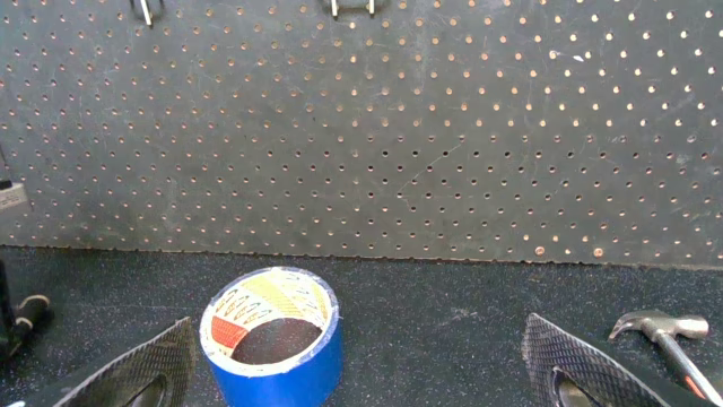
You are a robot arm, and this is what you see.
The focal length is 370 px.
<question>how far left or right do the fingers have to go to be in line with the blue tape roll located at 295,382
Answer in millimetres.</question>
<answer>left 39</answer>
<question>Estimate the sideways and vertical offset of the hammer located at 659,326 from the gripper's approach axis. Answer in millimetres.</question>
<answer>right 211; down 125</answer>
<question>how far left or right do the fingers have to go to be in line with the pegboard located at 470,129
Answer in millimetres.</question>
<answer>right 86</answer>
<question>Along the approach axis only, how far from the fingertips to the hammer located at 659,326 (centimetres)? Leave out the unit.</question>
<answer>12</answer>
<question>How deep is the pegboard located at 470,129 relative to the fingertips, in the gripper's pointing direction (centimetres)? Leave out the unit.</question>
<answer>23</answer>
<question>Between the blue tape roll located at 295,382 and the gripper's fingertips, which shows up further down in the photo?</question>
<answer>the blue tape roll located at 295,382</answer>
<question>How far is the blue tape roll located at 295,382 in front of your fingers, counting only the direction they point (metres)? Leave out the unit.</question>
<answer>0.07</answer>
